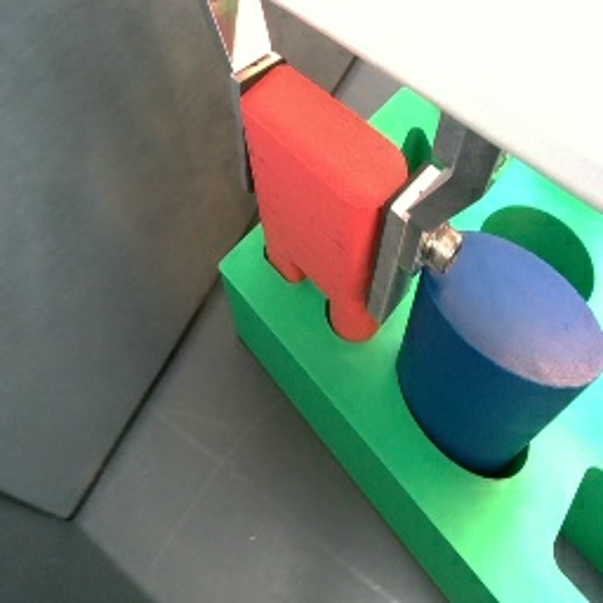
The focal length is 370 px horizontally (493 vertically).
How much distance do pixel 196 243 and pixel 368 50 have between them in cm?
17.1

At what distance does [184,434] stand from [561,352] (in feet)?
0.570

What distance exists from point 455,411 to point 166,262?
16.8cm

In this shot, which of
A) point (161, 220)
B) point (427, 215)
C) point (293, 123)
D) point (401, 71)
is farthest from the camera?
point (161, 220)

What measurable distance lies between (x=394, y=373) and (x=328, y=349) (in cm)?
2.9

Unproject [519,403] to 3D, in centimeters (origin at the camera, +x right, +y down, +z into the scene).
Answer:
(6.5, 2.2, 10.6)

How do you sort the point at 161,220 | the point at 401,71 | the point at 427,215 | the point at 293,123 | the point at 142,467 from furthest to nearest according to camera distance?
the point at 161,220
the point at 142,467
the point at 293,123
the point at 427,215
the point at 401,71

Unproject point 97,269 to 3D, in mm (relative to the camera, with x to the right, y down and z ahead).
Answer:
(-105, -14, 195)

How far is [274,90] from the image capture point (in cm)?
13.7

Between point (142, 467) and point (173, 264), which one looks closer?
point (142, 467)

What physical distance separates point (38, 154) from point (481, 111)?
0.200 m

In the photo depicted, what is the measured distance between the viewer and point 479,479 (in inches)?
5.20

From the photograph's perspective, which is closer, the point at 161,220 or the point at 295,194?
the point at 295,194

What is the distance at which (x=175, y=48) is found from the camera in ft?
0.753

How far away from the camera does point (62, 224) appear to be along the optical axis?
186 millimetres

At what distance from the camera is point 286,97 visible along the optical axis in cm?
13.5

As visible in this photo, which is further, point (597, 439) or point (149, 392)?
point (149, 392)

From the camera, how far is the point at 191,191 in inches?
9.12

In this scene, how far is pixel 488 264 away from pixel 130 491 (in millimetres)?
185

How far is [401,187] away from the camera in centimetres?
11.2

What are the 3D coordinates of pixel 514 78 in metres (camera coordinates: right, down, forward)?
(0.037, -0.029, 0.062)

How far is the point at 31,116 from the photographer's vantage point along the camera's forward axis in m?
0.181

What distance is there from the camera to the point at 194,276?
230mm
